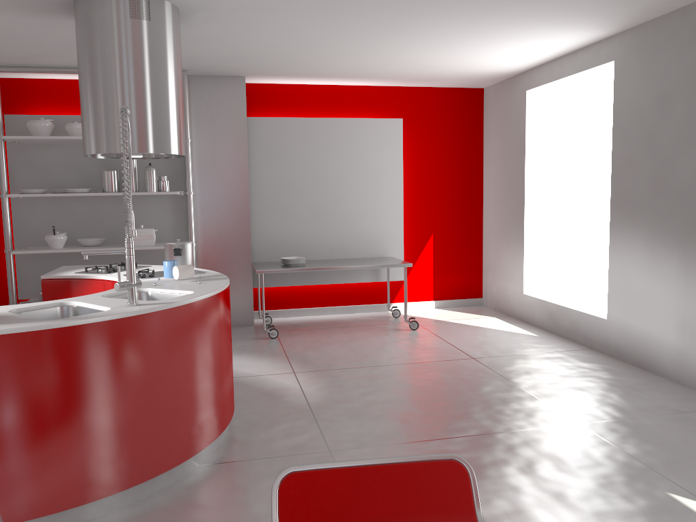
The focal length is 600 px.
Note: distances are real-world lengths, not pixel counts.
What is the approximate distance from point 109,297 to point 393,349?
281cm

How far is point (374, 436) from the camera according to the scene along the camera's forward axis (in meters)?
3.43

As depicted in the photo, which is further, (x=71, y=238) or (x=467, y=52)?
(x=71, y=238)

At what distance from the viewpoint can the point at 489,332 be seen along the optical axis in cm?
594

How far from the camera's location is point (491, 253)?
7.09 metres

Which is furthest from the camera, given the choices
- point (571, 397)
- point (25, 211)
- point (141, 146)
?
point (25, 211)

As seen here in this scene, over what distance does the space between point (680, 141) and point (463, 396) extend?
2308 mm

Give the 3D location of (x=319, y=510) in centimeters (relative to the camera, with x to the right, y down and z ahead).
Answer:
(-5, 47, 112)

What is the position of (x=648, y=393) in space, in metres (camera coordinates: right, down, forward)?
(2.03, 0.90, 4.08)

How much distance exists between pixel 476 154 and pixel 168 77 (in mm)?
4297

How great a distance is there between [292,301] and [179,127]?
327 centimetres

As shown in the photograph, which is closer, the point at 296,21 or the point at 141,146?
the point at 141,146

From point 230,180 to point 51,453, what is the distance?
4124 mm

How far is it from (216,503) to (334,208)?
13.9 ft

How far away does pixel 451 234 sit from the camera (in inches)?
284

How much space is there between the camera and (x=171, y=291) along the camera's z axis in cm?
325

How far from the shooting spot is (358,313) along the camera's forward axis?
276 inches

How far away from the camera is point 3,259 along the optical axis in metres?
6.19

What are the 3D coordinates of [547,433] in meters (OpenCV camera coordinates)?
(1.14, 0.98, 3.44)

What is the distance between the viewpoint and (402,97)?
691 cm

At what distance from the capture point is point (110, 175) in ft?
18.5

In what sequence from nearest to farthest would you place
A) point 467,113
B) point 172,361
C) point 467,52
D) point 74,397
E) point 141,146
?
point 74,397 → point 172,361 → point 141,146 → point 467,52 → point 467,113

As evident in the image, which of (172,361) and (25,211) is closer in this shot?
(172,361)
